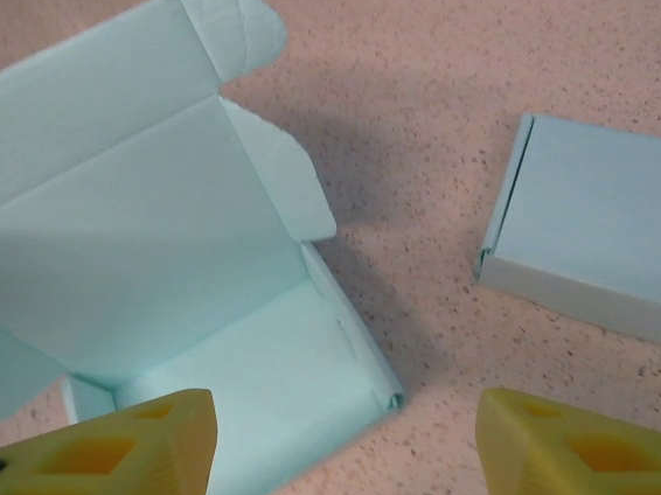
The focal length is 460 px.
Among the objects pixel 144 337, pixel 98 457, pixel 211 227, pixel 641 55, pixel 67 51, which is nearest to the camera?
pixel 98 457

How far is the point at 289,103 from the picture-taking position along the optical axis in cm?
37.3

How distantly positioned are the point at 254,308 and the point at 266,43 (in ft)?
0.530

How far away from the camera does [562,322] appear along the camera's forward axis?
0.834ft

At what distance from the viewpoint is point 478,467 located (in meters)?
0.228

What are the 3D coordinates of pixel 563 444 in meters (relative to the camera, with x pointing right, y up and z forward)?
(0.034, -0.029, 0.067)

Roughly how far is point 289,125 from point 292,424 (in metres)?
0.222

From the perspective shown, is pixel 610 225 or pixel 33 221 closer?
pixel 33 221

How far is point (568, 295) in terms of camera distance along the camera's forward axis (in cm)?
23.8

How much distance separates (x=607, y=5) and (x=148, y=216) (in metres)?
0.394

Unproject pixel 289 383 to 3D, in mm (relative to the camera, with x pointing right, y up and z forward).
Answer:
(-24, -78, 264)

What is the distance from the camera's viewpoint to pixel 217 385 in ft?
0.888

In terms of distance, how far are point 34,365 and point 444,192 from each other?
256 millimetres

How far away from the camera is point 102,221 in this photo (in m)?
0.197

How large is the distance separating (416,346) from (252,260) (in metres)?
0.105

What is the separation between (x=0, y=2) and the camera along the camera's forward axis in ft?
1.743

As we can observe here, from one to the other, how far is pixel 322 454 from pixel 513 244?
0.491 ft

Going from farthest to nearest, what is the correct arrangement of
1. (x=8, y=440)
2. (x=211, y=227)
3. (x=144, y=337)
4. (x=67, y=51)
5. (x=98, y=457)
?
(x=8, y=440) > (x=144, y=337) > (x=211, y=227) > (x=67, y=51) > (x=98, y=457)

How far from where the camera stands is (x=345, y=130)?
0.349 metres

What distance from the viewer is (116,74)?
16.2 centimetres

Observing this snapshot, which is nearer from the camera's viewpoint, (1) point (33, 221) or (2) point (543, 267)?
(1) point (33, 221)

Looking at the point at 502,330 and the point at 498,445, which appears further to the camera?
the point at 502,330

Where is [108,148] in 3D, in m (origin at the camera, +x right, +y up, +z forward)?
(-0.087, 0.038, 0.178)
